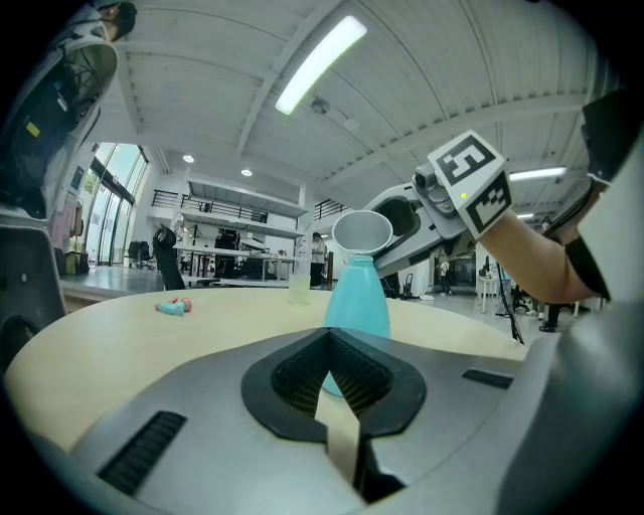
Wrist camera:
Let me know the depth of the point at (x=355, y=182). No need to be exact. Write numbers in words.

three hundred thirty-one centimetres

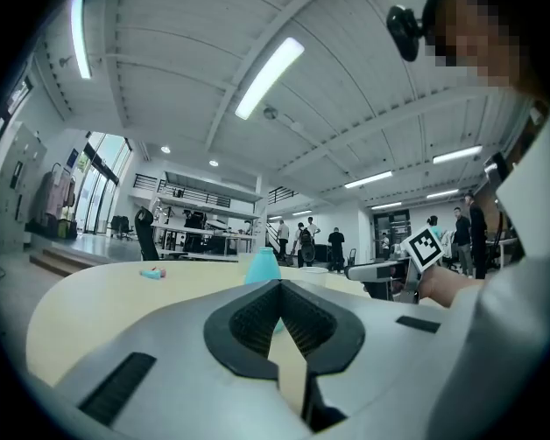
Let me know the depth of the point at (x=379, y=162). No need to be exact. Write numbers in words.

two hundred fifty-four centimetres

